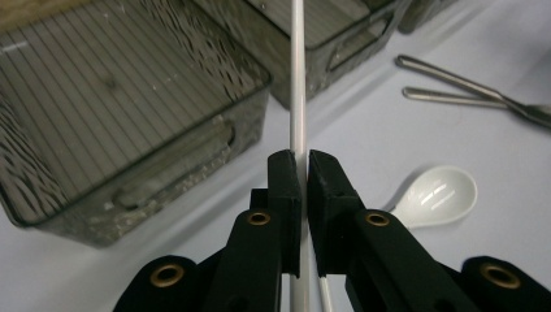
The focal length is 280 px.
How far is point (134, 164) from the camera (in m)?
0.148
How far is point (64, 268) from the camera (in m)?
0.195
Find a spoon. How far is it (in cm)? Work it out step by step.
Pixel: (437, 202)
Endpoints: (416, 179), (456, 219)
Span in the image = sqrt((456 - 416)^2 + (219 - 179)^2) = 57 px
Physical span: about 4.6 cm
Distance from the camera = focal length * physical span / span in the image = 280 * 4.6 / 57 = 22.6 cm
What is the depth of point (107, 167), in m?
0.226
